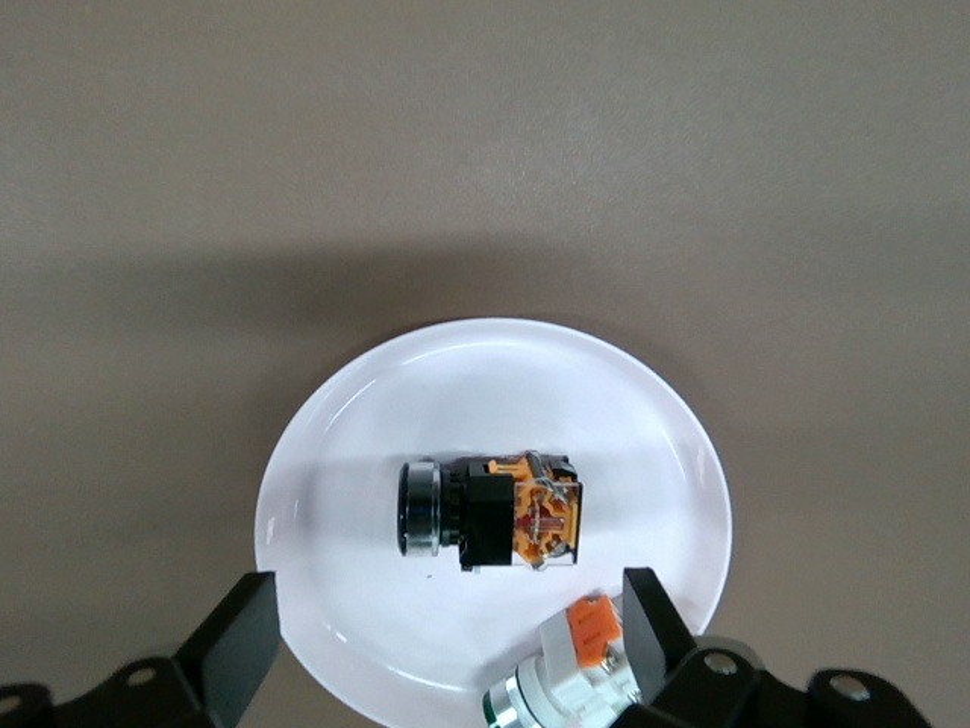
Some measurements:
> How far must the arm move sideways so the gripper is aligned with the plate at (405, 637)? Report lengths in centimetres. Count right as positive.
-2.4
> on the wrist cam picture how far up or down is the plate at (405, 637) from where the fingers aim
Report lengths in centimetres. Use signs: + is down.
6.7
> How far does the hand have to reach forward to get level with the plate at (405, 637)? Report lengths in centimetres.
8.1
